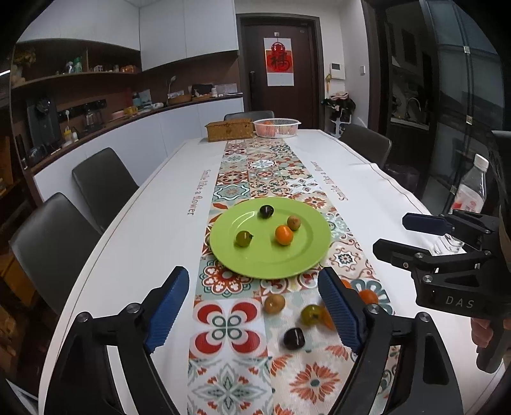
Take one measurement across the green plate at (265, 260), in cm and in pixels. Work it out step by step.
Real span ≈ 21.5 cm
Edges: (209, 240), (330, 236)
Apparent span = √((330 − 209)² + (240 − 236)²) = 121 px
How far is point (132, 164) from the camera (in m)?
1.236
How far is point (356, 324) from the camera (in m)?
0.065
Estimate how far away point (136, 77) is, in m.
1.492
